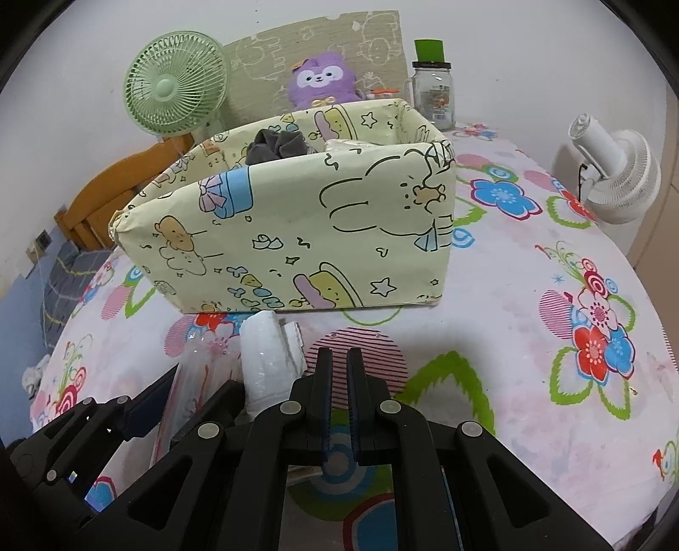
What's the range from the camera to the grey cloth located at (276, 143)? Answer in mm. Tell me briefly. The camera is 169 mm from the grey cloth located at (276, 143).
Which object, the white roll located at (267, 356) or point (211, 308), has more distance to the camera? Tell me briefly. I think point (211, 308).
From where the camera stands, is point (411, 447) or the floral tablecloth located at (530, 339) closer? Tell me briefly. Pretty sure it's point (411, 447).
